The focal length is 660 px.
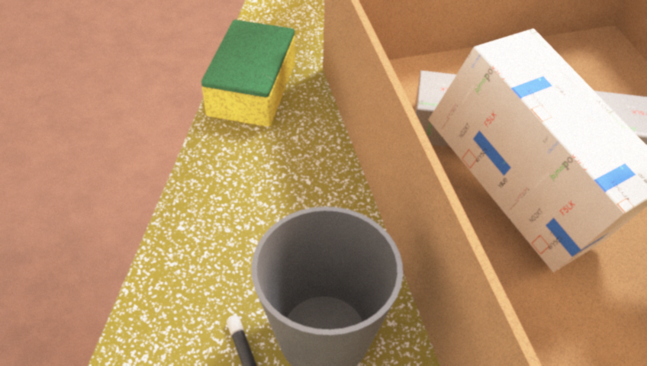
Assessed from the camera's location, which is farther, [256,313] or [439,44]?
[439,44]

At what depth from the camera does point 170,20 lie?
215.2cm

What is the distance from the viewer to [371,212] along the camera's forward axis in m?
0.49

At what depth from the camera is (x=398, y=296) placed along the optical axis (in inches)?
17.67

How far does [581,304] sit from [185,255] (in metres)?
0.27

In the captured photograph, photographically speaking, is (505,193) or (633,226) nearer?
(505,193)

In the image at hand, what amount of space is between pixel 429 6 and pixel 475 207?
0.19 metres

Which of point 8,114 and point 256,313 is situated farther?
point 8,114

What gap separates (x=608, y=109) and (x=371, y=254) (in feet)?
0.60

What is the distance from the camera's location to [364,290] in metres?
0.42

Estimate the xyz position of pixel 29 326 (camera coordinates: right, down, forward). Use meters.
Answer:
(-0.639, 0.313, 1.435)

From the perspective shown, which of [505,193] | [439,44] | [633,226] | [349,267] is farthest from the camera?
[439,44]

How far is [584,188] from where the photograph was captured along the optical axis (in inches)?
15.51

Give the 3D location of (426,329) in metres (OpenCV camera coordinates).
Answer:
(0.067, 0.096, 0.433)

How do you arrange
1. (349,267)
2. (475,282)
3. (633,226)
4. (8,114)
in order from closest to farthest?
(475,282) < (349,267) < (633,226) < (8,114)

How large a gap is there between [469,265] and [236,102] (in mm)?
268

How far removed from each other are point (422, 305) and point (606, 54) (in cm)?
33.9

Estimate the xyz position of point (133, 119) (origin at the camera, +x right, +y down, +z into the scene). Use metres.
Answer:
(-0.533, -0.179, 1.855)

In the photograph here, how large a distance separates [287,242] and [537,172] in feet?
0.54

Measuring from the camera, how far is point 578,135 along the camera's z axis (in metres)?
0.41

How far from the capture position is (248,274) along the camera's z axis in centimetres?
45.7

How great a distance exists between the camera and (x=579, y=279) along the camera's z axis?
0.46 meters

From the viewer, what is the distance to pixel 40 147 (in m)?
1.78
